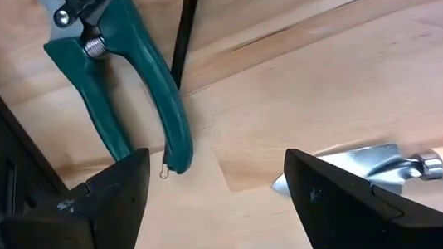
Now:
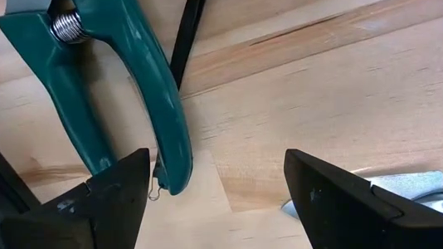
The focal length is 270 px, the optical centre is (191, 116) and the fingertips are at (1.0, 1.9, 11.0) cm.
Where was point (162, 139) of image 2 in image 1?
[168, 132]
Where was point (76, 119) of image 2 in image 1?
[103, 118]
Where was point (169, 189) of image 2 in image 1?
[176, 171]
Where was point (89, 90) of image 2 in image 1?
[112, 95]
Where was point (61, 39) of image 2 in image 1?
[91, 56]
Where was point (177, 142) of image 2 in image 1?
[181, 133]
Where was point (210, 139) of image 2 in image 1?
[208, 128]
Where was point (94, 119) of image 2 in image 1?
[116, 118]
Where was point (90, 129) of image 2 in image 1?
[114, 124]
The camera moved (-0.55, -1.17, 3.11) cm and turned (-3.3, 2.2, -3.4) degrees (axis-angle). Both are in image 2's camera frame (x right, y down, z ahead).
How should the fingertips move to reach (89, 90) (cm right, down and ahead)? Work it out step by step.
Same point in image 1: (112, 95)
Lens distortion: small
With the camera's turn undone = (112, 95) rotated by (3.3, -2.2, 3.4) degrees = (102, 74)
Disparity in y = 74 − 90 = -16 px
Pixels from centre = 74 − 116 = -42 px
Depth = (focal length × move down − pixels from centre × move ahead) / disparity = (270 × (-1.17) − (-42) × 3.11) / (-16) = (-315.9 − (-130.62)) / (-16) = -185.28 / (-16) = 11.6 cm
Right of the camera = (x − centre x) × depth / focal length = (89 − 191) × 11.6 / 270 = -4.4 cm
Down from the camera = (y − centre y) × depth / focal length = (90 − 116) × 11.6 / 270 = -1.1 cm
Offset = (right, down, depth) − fingertips = (-4.4, -1.1, 11.6) − (1.0, 1.9, 11.0) = (-5.4, -3.0, 0.6) cm
Would the fingertips close on that exact spot? no
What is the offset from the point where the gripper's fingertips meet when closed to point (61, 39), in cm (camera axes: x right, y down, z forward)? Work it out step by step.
Same point in image 1: (91, 56)
Lens distortion: small
With the camera's turn undone = (91, 56) rotated by (3.3, -2.2, 3.4) degrees = (82, 32)
Disparity in x = 82 − 61 = 21 px
Pixels from centre = 82 − 191 = -109 px
Depth = (focal length × move right − pixels from centre × move ahead) / disparity = (270 × (-0.55) − (-109) × 3.11) / 21 = (-148.5 − (-338.99)) / 21 = 190.49 / 21 = 9.1 cm
Right of the camera = (x − centre x) × depth / focal length = (61 − 191) × 9.1 / 270 = -4.4 cm
Down from the camera = (y − centre y) × depth / focal length = (39 − 116) × 9.1 / 270 = -2.6 cm
Offset = (right, down, depth) − fingertips = (-4.4, -2.6, 9.1) − (1.0, 1.9, 11.0) = (-5.4, -4.5, -1.9) cm
Would the fingertips close on that exact spot? no
